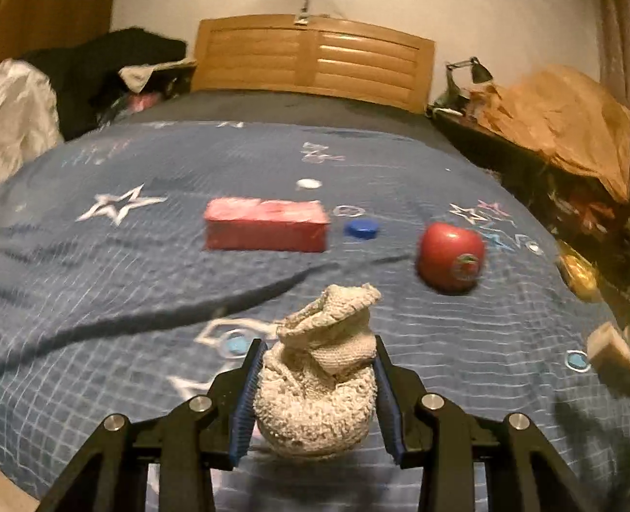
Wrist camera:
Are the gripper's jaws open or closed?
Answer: Partly open, around something
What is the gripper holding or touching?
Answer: A bunched-up, off-white knitted cloth
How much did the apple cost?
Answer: I can't tell the apple's price from a photo.
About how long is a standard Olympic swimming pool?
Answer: 50 metres
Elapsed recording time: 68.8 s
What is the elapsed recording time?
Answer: 68.8 seconds
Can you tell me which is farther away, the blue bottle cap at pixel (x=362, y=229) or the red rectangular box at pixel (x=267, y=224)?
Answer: The blue bottle cap
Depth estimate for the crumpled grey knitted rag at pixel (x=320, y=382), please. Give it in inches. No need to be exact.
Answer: About 4 inches
